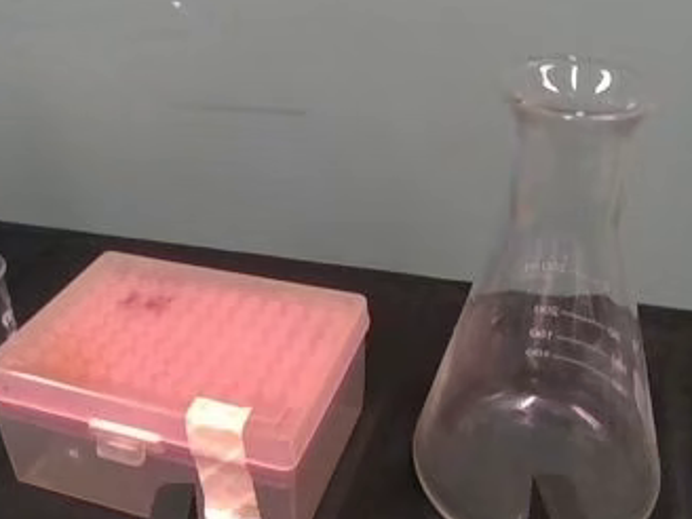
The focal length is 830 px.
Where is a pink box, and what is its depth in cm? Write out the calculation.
Position in the image: (163, 372)
Edges: (136, 514), (205, 268)
Span in pixels = sqrt((205 - 136)^2 + (514 - 268)^2) = 255 px
Physical span ≈ 9.4 cm
Distance from the camera = focal length * physical span / span in pixels = 830 * 9.4 / 255 = 30.6 cm
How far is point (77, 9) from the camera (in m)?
0.704
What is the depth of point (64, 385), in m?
0.273
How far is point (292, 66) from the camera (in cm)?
67.1
